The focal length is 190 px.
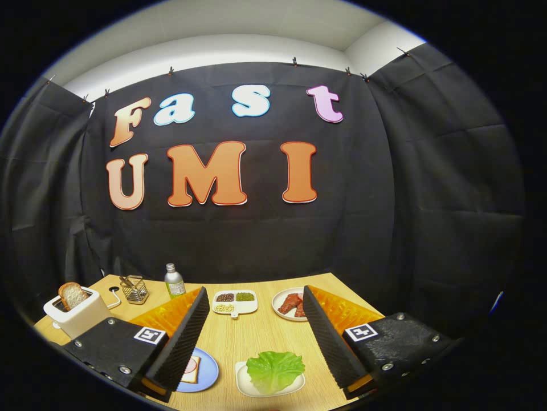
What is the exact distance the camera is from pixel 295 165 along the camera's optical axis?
81.2cm

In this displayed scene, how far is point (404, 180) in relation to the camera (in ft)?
2.700

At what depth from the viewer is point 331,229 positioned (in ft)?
2.789

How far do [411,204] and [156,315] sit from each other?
3.524 ft

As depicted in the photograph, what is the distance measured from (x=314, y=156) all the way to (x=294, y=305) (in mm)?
706

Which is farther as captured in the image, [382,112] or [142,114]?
[382,112]

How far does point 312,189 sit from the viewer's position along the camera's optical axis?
82.9 centimetres

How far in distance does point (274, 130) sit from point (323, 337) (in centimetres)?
86.2

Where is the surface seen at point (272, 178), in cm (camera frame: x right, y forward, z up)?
(-0.5, 80.4, 13.2)

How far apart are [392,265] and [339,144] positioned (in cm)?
81.7

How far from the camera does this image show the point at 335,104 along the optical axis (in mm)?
838

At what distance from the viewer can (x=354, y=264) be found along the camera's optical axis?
868 millimetres

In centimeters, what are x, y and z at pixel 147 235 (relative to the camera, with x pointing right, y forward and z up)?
(-62.3, 76.9, -16.7)

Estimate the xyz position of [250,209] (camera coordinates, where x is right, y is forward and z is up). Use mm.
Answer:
(-99, 802, -18)

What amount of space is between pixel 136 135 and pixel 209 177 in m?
0.530

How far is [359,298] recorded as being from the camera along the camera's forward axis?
22.10 inches

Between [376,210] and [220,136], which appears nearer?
[220,136]

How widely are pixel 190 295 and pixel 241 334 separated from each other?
447mm

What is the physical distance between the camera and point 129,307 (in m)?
0.417

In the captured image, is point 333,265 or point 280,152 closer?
point 280,152

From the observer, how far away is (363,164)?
0.856m
